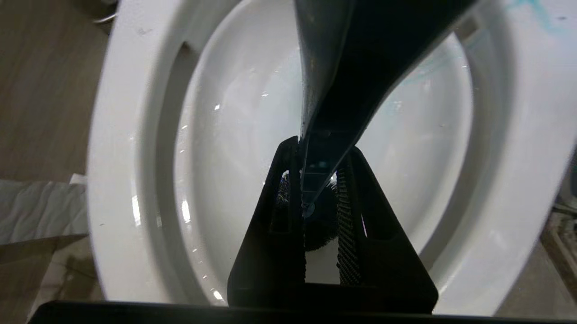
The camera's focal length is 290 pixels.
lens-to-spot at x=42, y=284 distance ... 24.7 inches
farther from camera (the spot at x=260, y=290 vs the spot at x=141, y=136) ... the spot at x=141, y=136
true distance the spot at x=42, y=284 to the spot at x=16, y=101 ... 16.0 inches
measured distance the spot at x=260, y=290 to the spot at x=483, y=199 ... 8.6 inches
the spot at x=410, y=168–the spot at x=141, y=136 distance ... 10.9 inches
